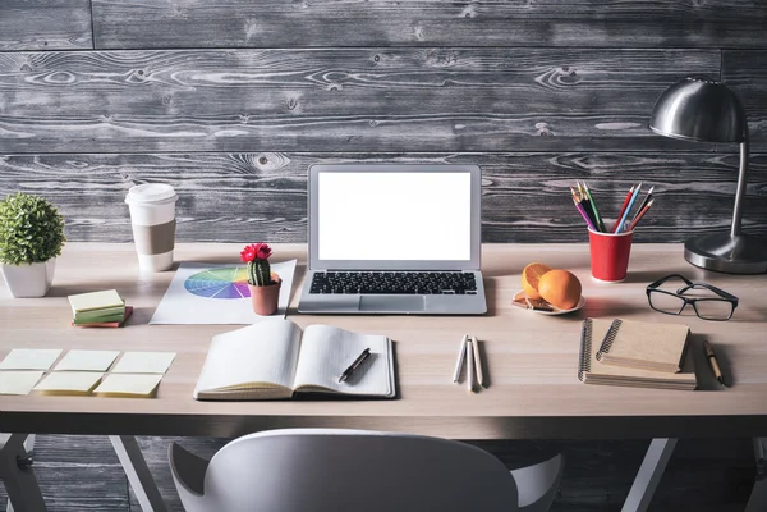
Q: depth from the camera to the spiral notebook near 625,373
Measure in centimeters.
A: Approx. 185.4 cm.
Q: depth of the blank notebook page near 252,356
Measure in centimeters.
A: Approx. 189.2 cm.
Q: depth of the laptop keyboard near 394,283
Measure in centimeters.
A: Approx. 216.1 cm.
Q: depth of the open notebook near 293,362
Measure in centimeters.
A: Approx. 189.5 cm.
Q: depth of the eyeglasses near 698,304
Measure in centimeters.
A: Approx. 211.0 cm.
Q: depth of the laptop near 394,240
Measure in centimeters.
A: Approx. 223.3 cm.
